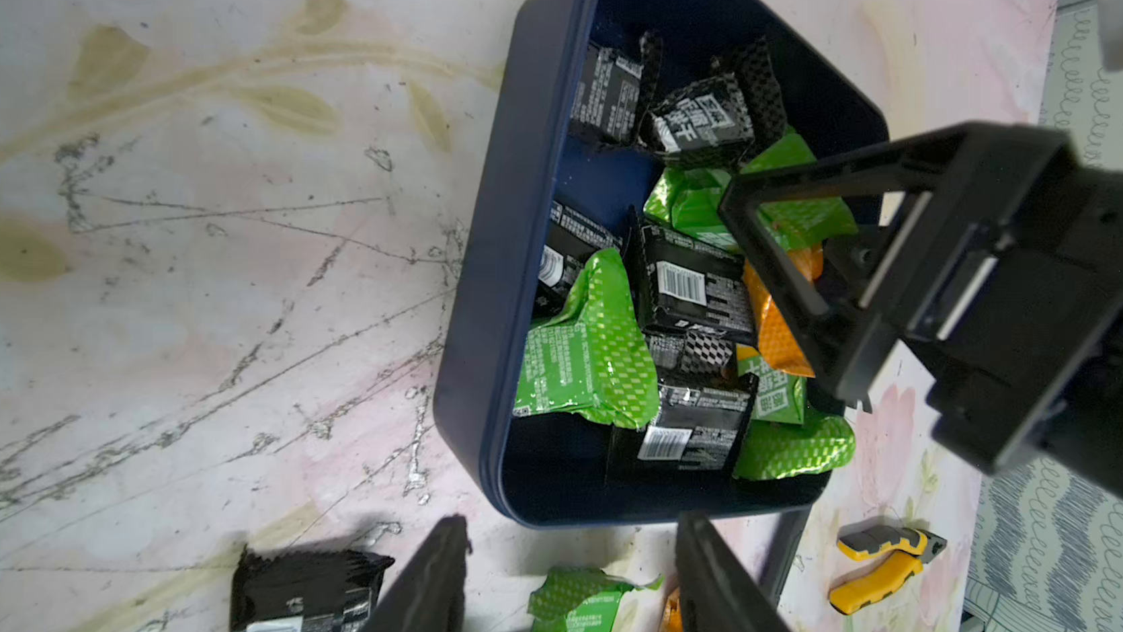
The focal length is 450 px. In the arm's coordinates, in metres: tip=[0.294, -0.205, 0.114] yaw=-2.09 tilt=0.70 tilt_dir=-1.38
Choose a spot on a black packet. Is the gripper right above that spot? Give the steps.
Black packet: pixel (306, 597)
Where the gripper would land: (491, 465)
Gap right in the image ≈ -0.046 m
Gap up in the image ≈ -0.045 m
Image right, in the arm's axes = (cos(yaw), sin(yaw)) = (cos(-2.09), sin(-2.09)) = (-0.496, -0.868)
Image up, in the arm's axes = (-sin(yaw), cos(yaw)) = (0.868, -0.496)
Move = gap right × image right + gap up × image up = -0.046 × (-0.496, -0.868) + (-0.045) × (0.868, -0.496) = (-0.016, 0.062) m
Target = tip + move = (0.294, -0.205) + (-0.016, 0.062) = (0.278, -0.143) m
Distance to move = √((-0.016)² + 0.062²) = 0.064 m
Lined up (within 0.02 m)? 0.064 ≥ 0.02, so no
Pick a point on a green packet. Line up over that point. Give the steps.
Green packet: pixel (588, 373)
Where the gripper would land: (491, 465)
Gap right in the image ≈ 0.048 m
Gap up in the image ≈ 0.016 m
Image right, in the arm's axes = (cos(yaw), sin(yaw)) = (cos(-2.09), sin(-2.09)) = (-0.496, -0.868)
Image up, in the arm's axes = (-sin(yaw), cos(yaw)) = (0.868, -0.496)
Move = gap right × image right + gap up × image up = 0.048 × (-0.496, -0.868) + 0.016 × (0.868, -0.496) = (-0.010, -0.050) m
Target = tip + move = (0.294, -0.205) + (-0.010, -0.050) = (0.284, -0.255) m
Distance to move = √((-0.010)² + (-0.050)²) = 0.051 m
Lined up already (within 0.02 m)? 0.051 ≥ 0.02, so no
